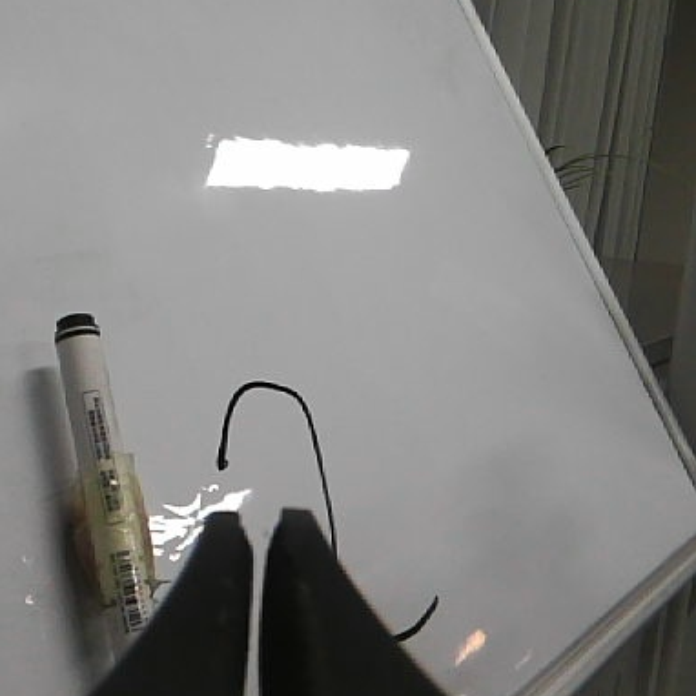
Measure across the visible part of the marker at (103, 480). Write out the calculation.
Physical size ≈ 1.7 cm
Edge pixels: (81, 485), (135, 475)
Size in pixels = √((135 - 81)² + (485 - 475)²) = 55 px
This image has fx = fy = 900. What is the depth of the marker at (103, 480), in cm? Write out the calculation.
Depth = focal length × physical size / size in pixels = 900 × 1.7 / 55 = 27.8 cm
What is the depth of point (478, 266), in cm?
56.7
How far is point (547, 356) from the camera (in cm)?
59.2
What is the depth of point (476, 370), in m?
0.518
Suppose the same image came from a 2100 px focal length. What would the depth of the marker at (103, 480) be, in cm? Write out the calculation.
Depth = focal length × physical size / size in pixels = 2100 × 1.7 / 55 = 64.9 cm
